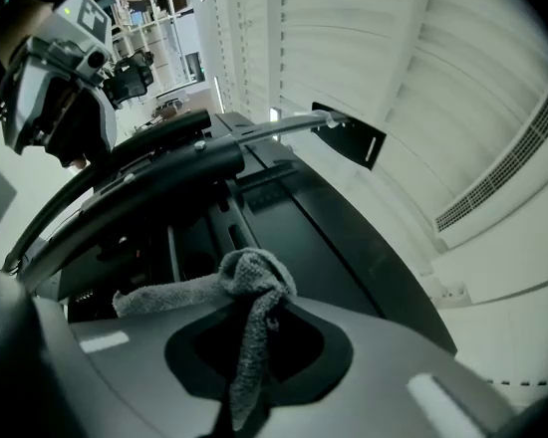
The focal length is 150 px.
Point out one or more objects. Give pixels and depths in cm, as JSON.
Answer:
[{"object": "cloth", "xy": [249, 295], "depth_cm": 9.3}]

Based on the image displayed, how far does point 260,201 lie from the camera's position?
0.943 feet

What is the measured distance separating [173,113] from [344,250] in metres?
6.536

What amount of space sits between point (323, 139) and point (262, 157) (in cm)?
23.4

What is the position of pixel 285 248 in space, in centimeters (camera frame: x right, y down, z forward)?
(1.8, 4.5, 22.9)

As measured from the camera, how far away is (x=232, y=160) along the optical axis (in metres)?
0.164

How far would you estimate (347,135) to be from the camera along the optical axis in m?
0.364

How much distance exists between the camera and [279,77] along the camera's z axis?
70.59 inches

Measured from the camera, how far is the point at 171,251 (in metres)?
0.134

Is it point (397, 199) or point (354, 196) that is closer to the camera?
point (397, 199)

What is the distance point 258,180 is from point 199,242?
168 mm

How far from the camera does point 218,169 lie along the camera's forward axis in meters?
0.162

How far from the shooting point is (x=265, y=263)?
0.101 meters

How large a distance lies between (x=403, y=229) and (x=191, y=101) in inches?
259.35

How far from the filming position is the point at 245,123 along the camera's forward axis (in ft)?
1.812

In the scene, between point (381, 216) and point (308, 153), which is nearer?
point (381, 216)

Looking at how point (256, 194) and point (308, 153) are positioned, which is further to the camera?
point (308, 153)

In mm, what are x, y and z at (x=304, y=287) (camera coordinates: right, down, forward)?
(42, 92, 193)
